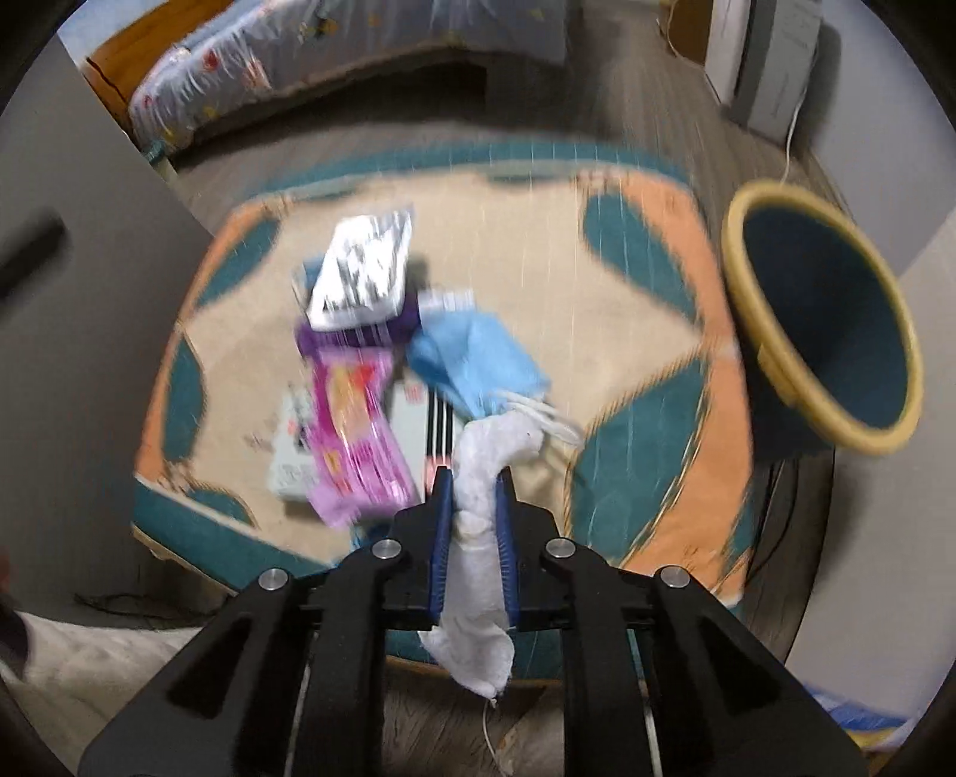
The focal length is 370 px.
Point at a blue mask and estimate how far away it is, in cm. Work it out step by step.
Position in the image: (463, 352)
Edges: (440, 392), (509, 333)
Size in pixels = √((509 − 440)² + (392 − 333)²) = 91 px
Real size ≈ 5.3 cm
Distance = focal length × real size ÷ size in pixels = 370 × 5.3 ÷ 91 = 21.5 cm
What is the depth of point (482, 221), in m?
0.279
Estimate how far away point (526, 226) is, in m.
0.268
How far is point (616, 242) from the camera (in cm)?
24.6
